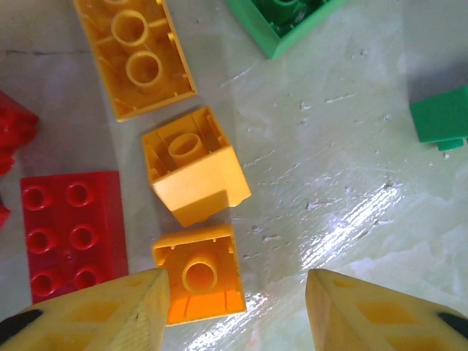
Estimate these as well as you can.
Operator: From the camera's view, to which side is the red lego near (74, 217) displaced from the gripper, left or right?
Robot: Left
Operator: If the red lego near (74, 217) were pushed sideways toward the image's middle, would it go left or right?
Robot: Right
